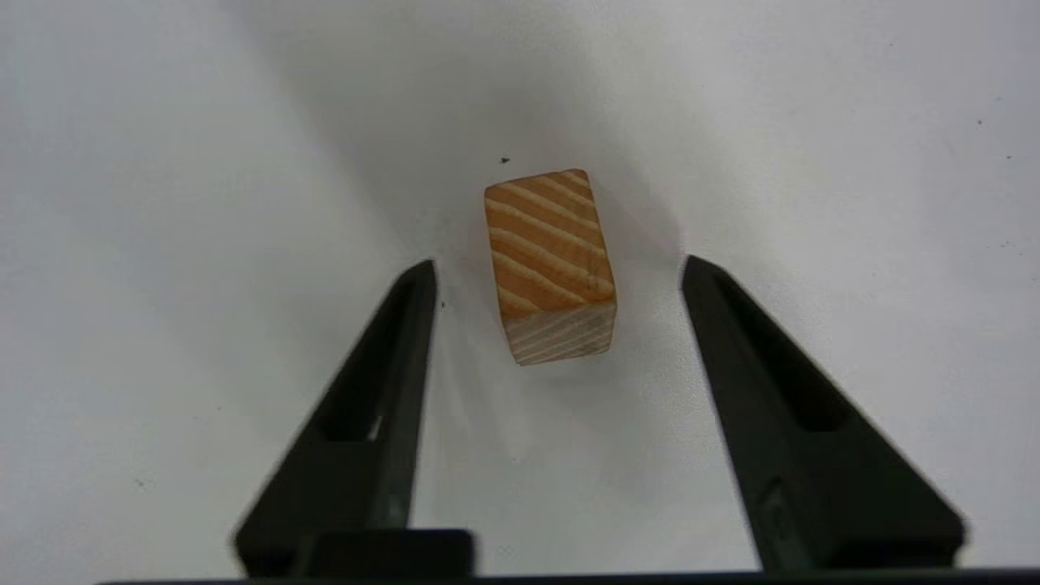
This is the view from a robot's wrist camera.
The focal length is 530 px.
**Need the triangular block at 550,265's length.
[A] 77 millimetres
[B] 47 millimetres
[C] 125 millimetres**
[B]

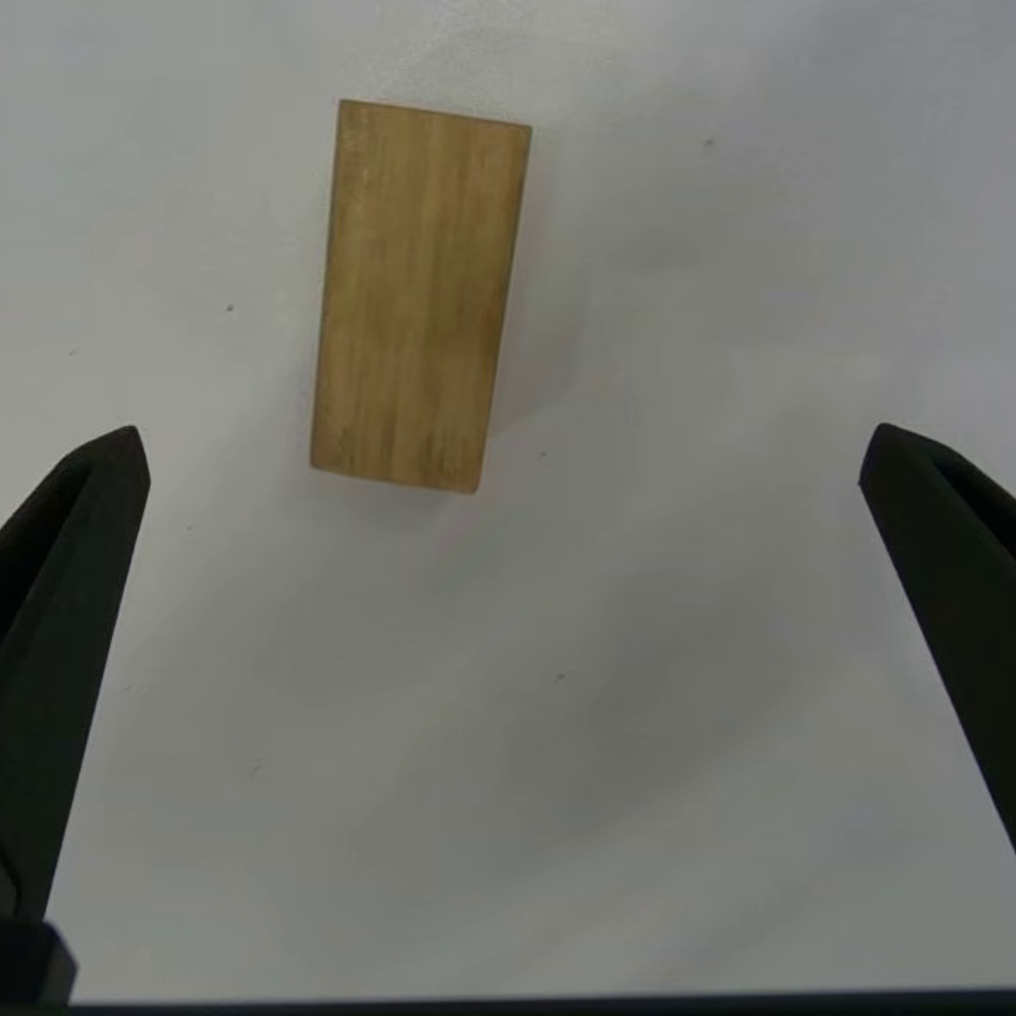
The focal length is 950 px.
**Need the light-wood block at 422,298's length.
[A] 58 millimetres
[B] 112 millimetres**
[A]

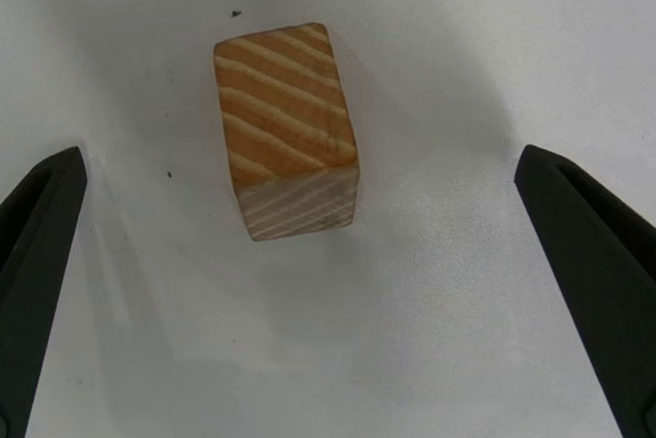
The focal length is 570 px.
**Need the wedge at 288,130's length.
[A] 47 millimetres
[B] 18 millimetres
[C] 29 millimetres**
[A]

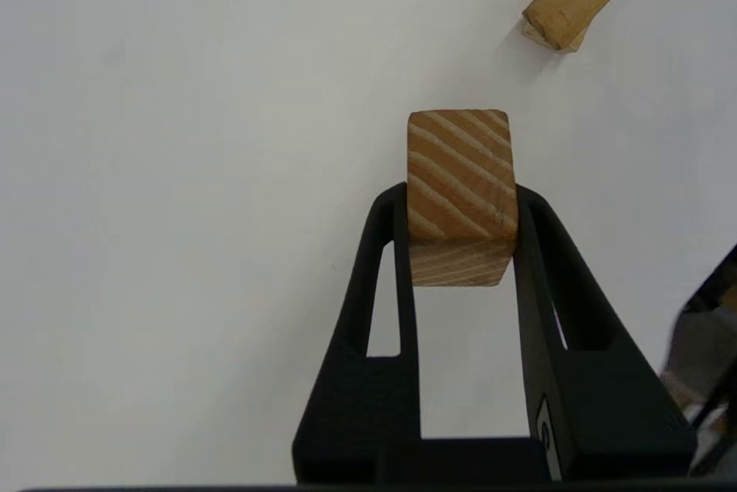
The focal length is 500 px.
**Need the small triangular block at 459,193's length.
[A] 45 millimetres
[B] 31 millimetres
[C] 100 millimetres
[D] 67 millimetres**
[A]

